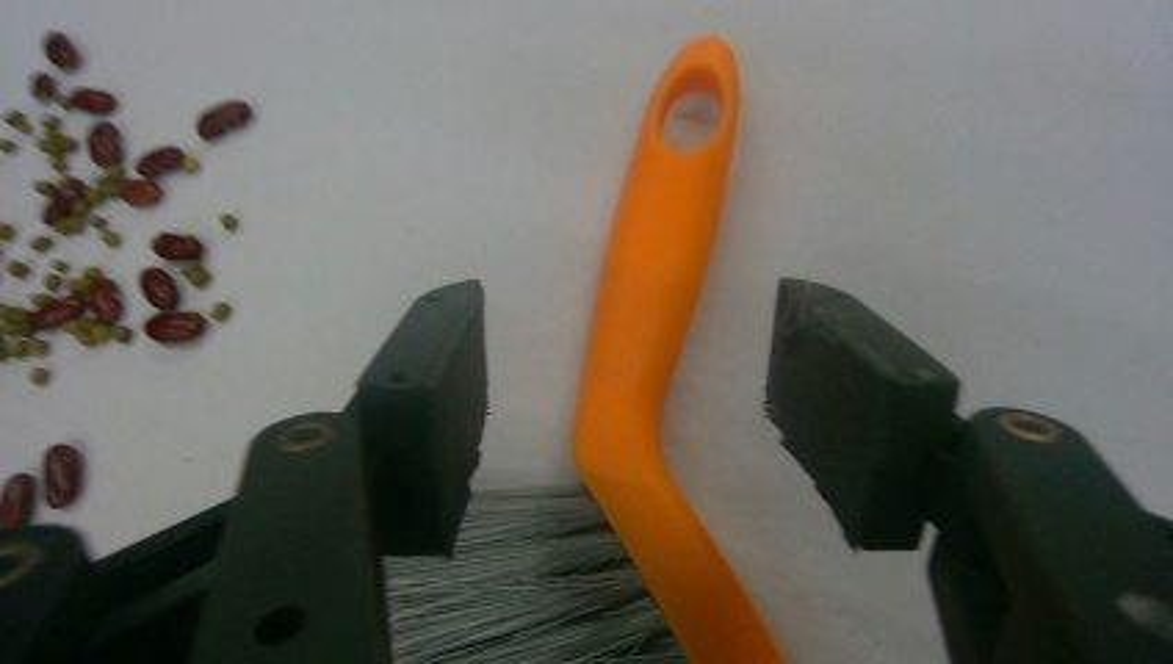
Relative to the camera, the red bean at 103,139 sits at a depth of 18.6 cm.
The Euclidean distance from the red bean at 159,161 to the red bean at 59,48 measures 6.6 cm.
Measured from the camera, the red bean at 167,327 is 16.4 cm away.
